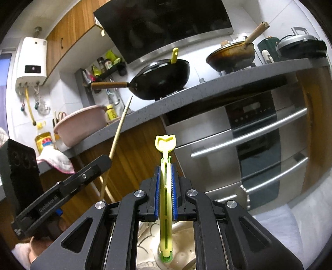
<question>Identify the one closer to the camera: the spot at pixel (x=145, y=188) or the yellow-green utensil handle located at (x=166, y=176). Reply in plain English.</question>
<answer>Looking at the spot at pixel (x=145, y=188) and the yellow-green utensil handle located at (x=166, y=176), what sits nearer the lens is the spot at pixel (x=145, y=188).</answer>
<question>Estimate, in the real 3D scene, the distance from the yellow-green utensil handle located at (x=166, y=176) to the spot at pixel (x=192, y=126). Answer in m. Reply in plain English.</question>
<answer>The real-world distance between the yellow-green utensil handle located at (x=166, y=176) and the spot at pixel (x=192, y=126) is approximately 0.299 m.</answer>
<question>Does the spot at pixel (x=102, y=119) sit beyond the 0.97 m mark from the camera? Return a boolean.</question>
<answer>False</answer>
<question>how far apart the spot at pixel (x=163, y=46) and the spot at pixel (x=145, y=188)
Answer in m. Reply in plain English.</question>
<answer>The straight-line distance between the spot at pixel (x=163, y=46) and the spot at pixel (x=145, y=188) is 0.994 m.</answer>
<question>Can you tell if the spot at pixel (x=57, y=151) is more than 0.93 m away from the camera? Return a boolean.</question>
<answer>False</answer>
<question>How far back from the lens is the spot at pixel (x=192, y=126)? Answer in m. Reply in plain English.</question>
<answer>In camera coordinates, the spot at pixel (x=192, y=126) has a depth of 0.394 m.</answer>
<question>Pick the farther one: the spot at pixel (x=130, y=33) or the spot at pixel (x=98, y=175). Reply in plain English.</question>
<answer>Depth comparison of the spot at pixel (x=130, y=33) and the spot at pixel (x=98, y=175): the farther is the spot at pixel (x=130, y=33).</answer>
